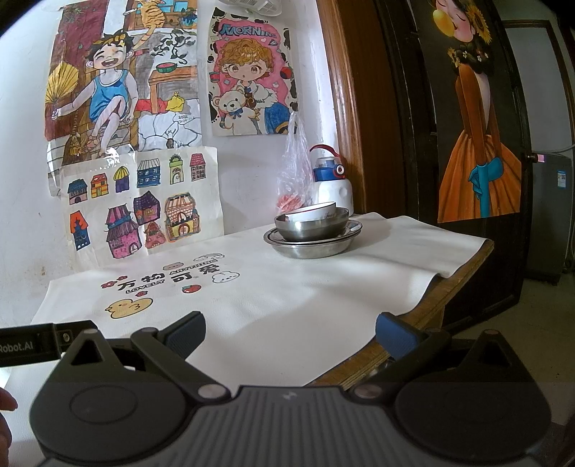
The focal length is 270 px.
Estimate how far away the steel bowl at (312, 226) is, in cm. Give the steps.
Actual size ≈ 11.6 cm
Edges: (277, 230), (346, 221)
Size in pixels = √((346 − 277)² + (230 − 221)²) = 70 px
Depth = focal length × actual size / size in pixels = 270 × 11.6 / 70 = 44.7 cm
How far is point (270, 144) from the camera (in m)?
0.685
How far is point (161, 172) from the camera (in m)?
0.540
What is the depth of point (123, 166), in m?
0.482
